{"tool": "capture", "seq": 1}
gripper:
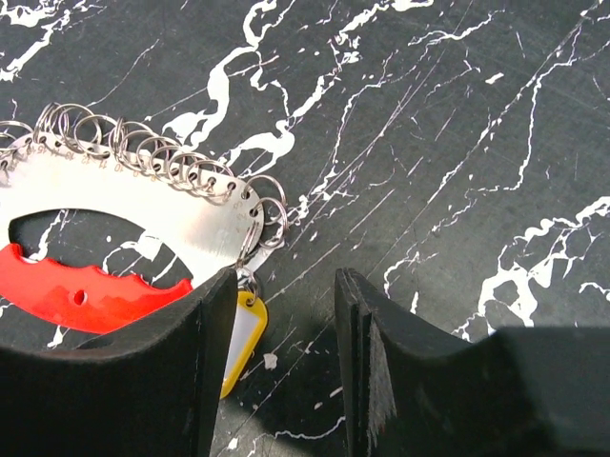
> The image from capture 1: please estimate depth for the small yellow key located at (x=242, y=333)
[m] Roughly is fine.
0.16
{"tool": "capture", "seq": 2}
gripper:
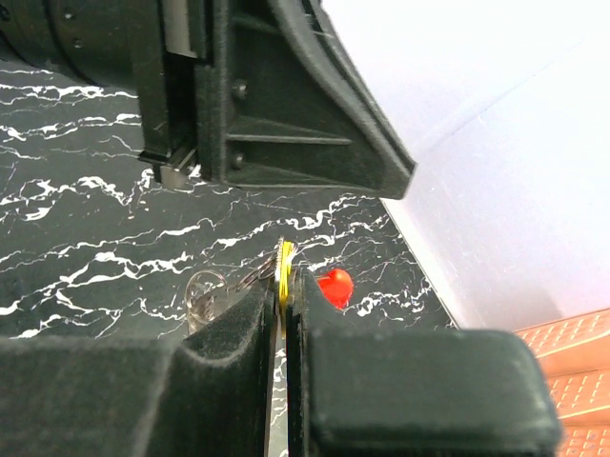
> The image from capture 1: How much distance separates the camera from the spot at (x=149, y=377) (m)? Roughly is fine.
0.07
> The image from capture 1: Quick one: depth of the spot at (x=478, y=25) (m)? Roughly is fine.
0.18
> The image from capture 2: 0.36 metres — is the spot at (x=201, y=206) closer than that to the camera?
no
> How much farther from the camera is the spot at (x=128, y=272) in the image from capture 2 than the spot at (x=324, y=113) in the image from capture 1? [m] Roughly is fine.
0.27
